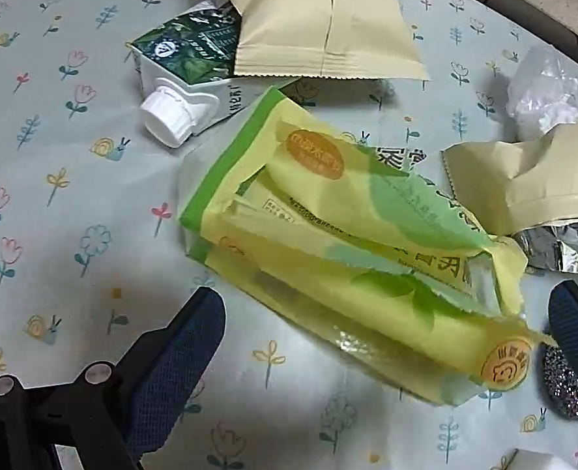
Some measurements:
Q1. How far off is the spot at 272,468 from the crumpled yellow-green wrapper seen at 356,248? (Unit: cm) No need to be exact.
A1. 11 centimetres

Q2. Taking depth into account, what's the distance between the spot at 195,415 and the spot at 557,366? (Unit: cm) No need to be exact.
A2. 19 centimetres

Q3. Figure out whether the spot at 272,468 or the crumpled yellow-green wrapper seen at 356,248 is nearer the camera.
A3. the crumpled yellow-green wrapper seen at 356,248

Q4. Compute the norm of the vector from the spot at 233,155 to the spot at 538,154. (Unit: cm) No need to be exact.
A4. 15 centimetres

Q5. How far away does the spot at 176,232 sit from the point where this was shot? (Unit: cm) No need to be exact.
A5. 19 centimetres

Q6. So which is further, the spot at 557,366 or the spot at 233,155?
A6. the spot at 557,366

